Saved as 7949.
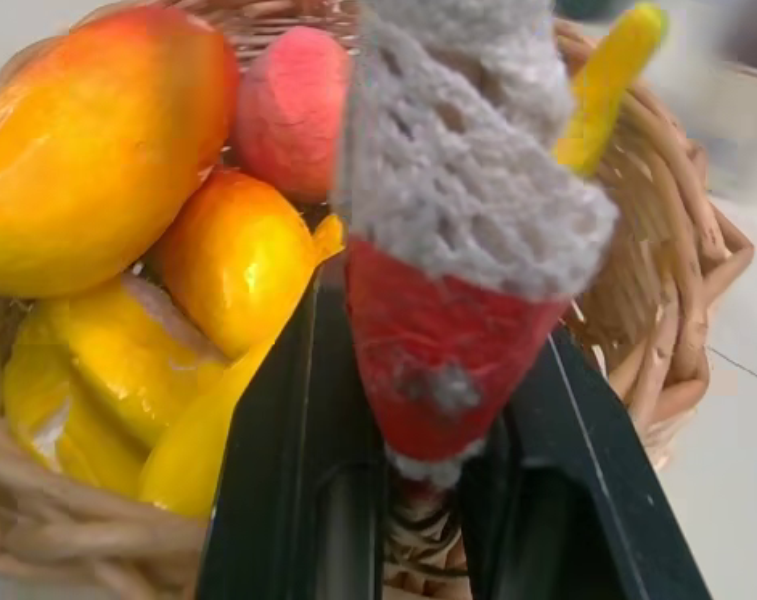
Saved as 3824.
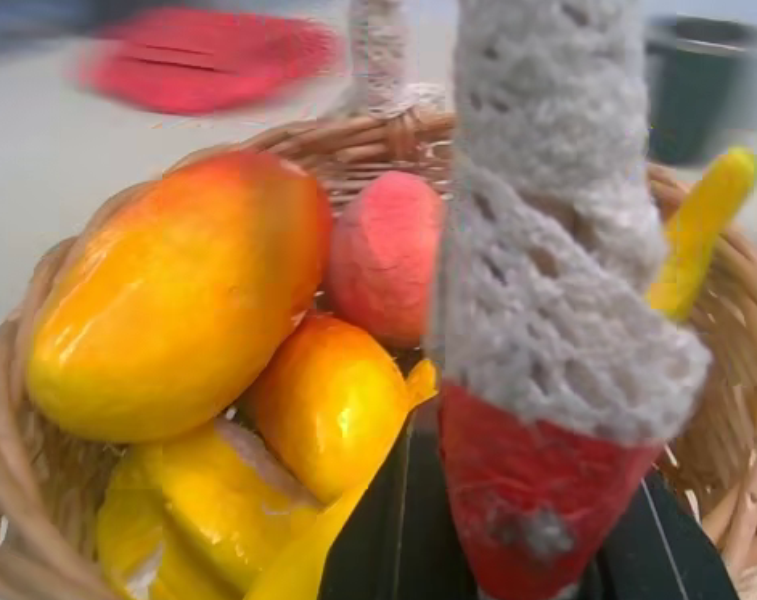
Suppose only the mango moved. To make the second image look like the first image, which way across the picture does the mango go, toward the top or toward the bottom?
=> Toward the top
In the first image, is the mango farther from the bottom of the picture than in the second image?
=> Yes
